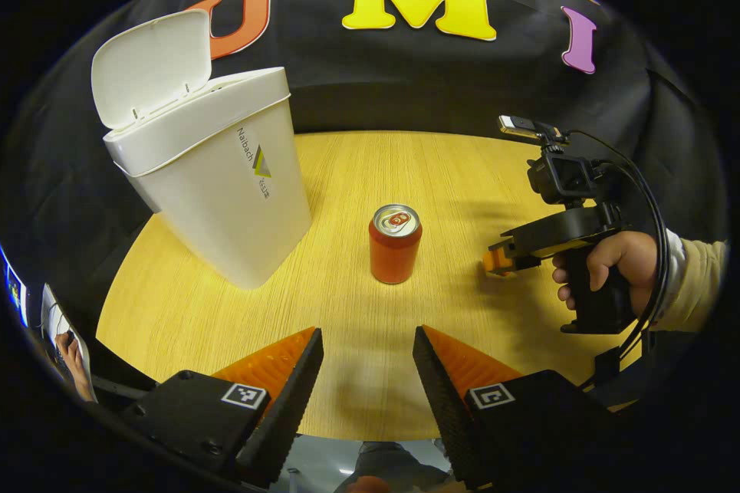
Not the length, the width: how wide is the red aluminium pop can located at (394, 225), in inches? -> Approx. 2.2 in
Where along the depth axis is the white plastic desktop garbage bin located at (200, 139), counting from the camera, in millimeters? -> Approx. 154 mm
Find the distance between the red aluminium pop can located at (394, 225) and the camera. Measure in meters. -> Approx. 0.263 m
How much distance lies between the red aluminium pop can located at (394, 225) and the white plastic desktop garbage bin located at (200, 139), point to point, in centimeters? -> Approx. 21.6 cm
